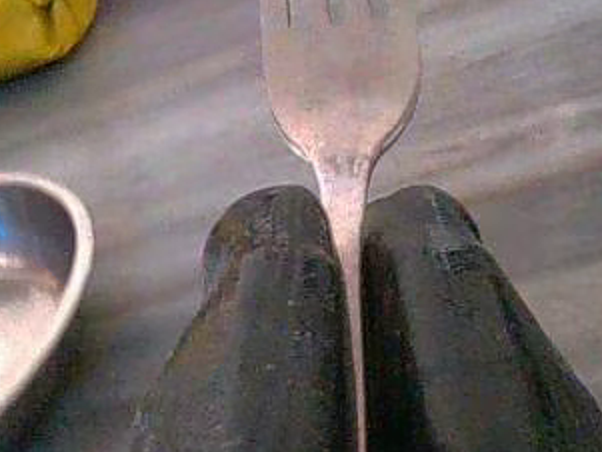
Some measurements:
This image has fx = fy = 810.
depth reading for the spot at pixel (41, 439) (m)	0.205
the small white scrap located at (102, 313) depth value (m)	small white scrap not visible
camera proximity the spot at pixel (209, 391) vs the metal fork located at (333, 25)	spot at pixel (209, 391)
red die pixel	not found
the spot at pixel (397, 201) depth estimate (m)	0.096
